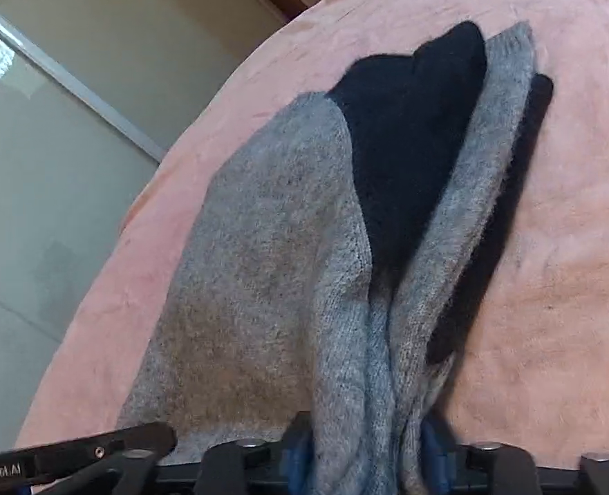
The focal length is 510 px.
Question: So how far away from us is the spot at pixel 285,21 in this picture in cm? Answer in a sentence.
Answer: The estimated depth of the spot at pixel 285,21 from the camera is 158.5 cm.

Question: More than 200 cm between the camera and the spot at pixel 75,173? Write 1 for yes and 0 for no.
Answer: 0

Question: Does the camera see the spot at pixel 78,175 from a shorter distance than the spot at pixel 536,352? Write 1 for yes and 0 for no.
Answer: 0

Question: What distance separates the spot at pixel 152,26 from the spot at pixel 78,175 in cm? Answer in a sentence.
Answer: A string stretched from the spot at pixel 152,26 to the spot at pixel 78,175 would measure 50.2 cm.

